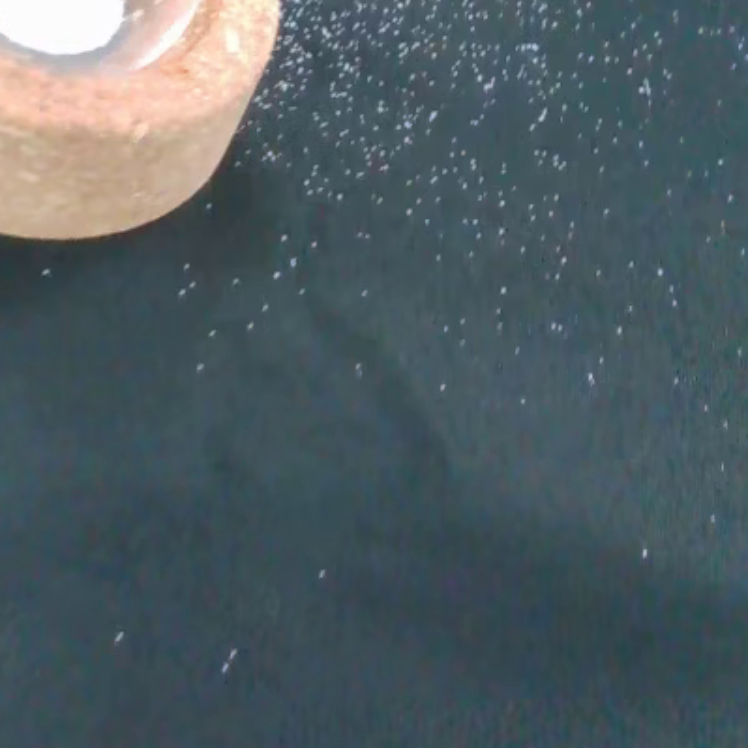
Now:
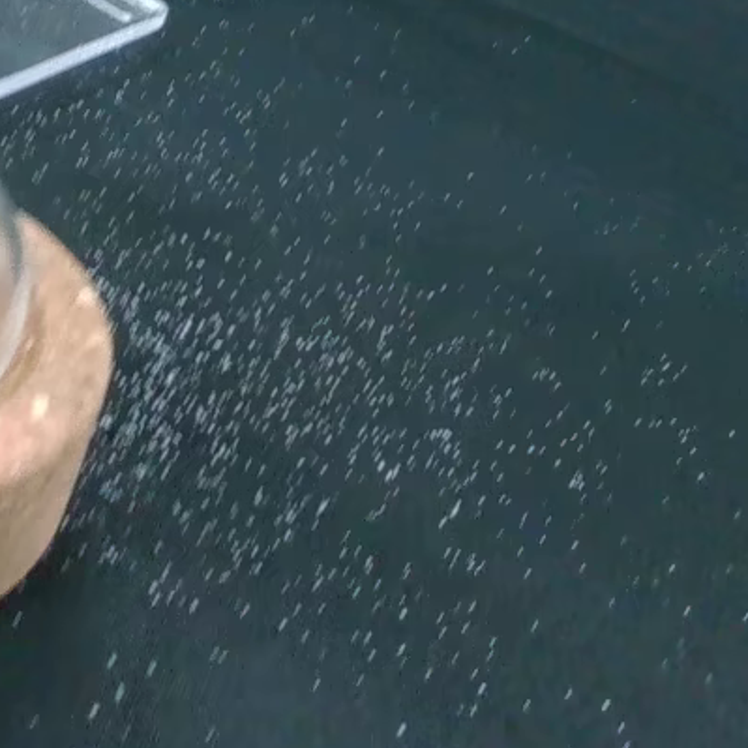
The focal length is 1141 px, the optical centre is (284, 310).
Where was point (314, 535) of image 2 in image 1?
[427, 140]
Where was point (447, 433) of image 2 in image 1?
[534, 47]
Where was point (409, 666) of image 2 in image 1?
[506, 242]
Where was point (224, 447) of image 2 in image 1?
[347, 64]
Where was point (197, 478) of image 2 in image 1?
[329, 92]
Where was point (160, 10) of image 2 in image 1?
out of view
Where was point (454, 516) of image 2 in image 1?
[541, 122]
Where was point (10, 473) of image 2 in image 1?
[220, 97]
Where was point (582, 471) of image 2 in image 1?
[650, 78]
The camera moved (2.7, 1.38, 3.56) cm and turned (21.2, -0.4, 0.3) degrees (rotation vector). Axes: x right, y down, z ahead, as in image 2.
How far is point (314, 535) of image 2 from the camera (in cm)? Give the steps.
Match in image 1: (427, 140)
Lens distortion: small
With the camera's turn undone = (427, 140) rotated by (-21.2, 0.4, -0.3) degrees = (437, 567)
Parallax in x = 437 − 314 = 123 px
Pixels from centre = 437 − 284 = 153 px
Depth = (focal length × move right − pixels from centre × move ahead) ÷ parallax = (1141 × 2.7 − 153 × 3.56) ÷ 123 = (3080.7 − 544.68) ÷ 123 = 2536.02 ÷ 123 = 20.6 cm
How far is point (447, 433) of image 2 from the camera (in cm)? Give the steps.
Match in image 1: (534, 47)
Lens distortion: small
With the camera's turn undone = (534, 47) rotated by (-21.2, 0.4, -0.3) degrees = (538, 473)
Parallax in x = 538 − 447 = 91 px
Pixels from centre = 538 − 284 = 254 px
Depth = (focal length × move right − pixels from centre × move ahead) ÷ parallax = (1141 × 2.7 − 254 × 3.56) ÷ 91 = (3080.7 − 904.24) ÷ 91 = 2176.46 ÷ 91 = 23.9 cm
